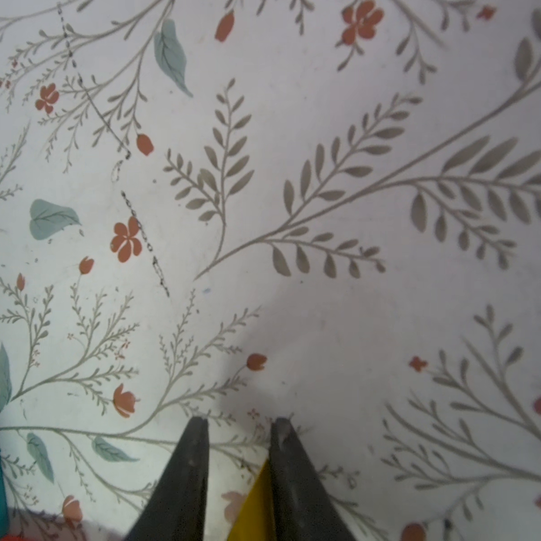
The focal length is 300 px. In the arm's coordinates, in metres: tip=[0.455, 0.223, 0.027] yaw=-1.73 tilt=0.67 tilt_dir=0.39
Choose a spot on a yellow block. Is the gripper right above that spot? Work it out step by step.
Yellow block: pixel (254, 524)
Where the gripper would land: (250, 427)
Offset right in the image ≈ 0.009 m
Offset up in the image ≈ -0.014 m
Image right, in the arm's axes = (cos(yaw), sin(yaw)) = (cos(-1.73), sin(-1.73)) = (-0.159, -0.987)
Image up, in the arm's axes = (-sin(yaw), cos(yaw)) = (0.987, -0.159)
Move = offset right · image right + offset up · image up = 0.009 · (-0.159, -0.987) + (-0.014) · (0.987, -0.159) = (-0.015, -0.007) m
Goal = tip + move = (0.455, 0.223) + (-0.015, -0.007) = (0.440, 0.216) m
Distance to move = √((-0.015)² + (-0.007)²) = 0.017 m
Lined up (within 0.02 m)? 0.017 < 0.02, so yes
